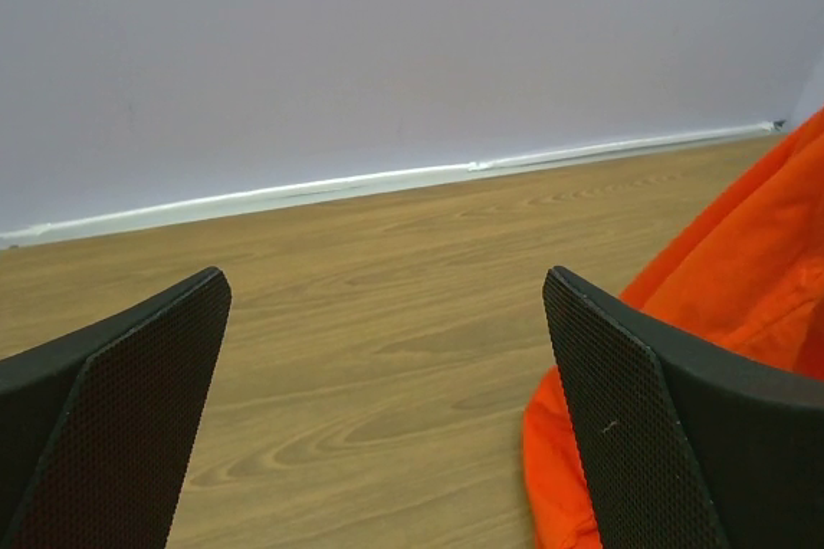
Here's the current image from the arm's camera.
the orange cloth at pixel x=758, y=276 side relative to gripper (left/right): right
axial distance tip to the orange cloth: 7.1 centimetres
